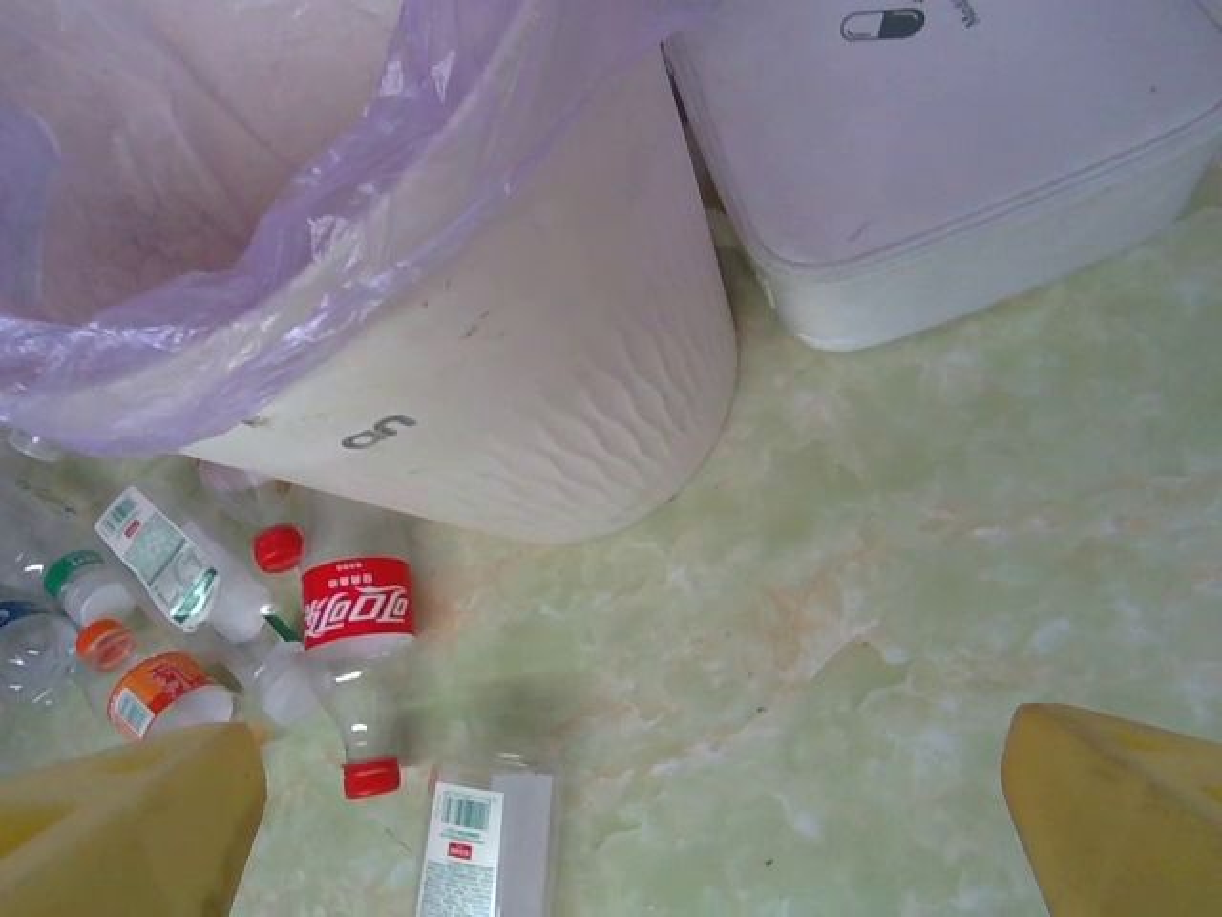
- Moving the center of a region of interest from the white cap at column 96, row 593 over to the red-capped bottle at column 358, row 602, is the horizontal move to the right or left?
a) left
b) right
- b) right
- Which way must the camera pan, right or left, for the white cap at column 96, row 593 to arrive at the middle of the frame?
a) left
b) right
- a) left
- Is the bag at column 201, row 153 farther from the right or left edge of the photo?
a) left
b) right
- b) right
